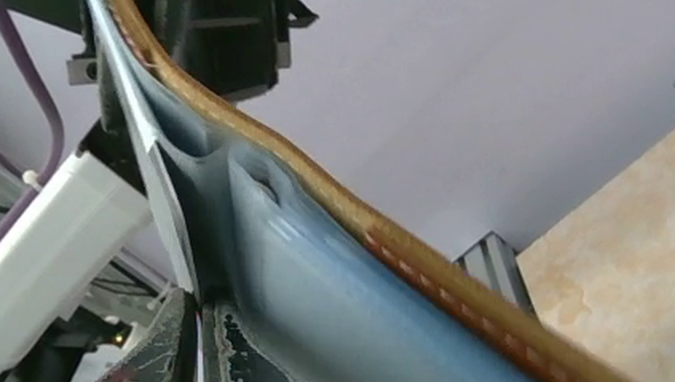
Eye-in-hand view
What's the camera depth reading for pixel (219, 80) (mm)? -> Roughly 228 millimetres.
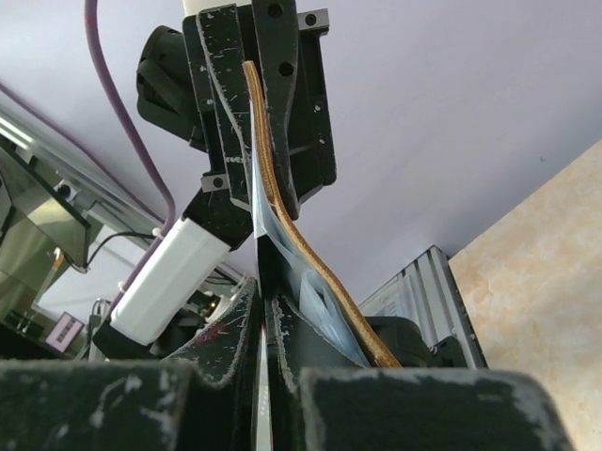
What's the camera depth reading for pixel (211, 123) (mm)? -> Roughly 231 millimetres.
